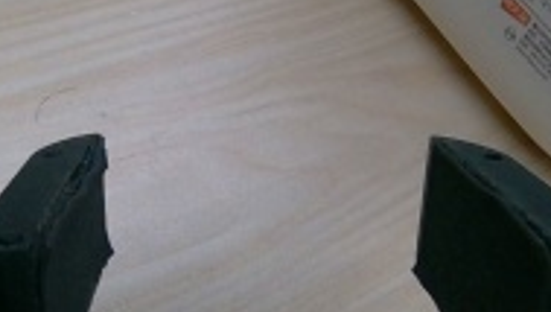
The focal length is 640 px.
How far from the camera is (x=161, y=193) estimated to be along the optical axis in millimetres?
161

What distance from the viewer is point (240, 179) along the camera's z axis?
0.550 ft

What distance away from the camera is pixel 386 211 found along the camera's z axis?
0.171 meters

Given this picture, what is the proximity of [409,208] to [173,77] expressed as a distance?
0.246 feet

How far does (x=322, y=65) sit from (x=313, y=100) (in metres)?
0.014

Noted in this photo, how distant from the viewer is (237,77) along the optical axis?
18.5 centimetres

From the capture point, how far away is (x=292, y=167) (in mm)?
173

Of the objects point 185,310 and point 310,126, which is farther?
point 310,126

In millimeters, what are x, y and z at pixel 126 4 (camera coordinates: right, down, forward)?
(-46, -47, 193)

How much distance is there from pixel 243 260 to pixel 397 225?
0.043 meters

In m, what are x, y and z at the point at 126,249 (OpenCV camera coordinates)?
(-0.036, 0.023, 0.151)

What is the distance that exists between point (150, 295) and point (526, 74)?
4.37 inches

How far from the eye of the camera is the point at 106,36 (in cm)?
18.5

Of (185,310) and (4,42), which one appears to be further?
(4,42)

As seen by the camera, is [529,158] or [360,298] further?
[529,158]

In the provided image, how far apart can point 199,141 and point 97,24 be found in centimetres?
5.0

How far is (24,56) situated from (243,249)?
0.275 feet

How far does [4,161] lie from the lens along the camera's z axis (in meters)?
0.157

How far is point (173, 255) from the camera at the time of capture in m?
0.153

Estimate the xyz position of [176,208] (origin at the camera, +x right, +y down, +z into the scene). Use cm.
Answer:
(-2.5, 1.3, 15.9)

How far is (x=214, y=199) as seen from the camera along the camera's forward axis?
0.534 feet
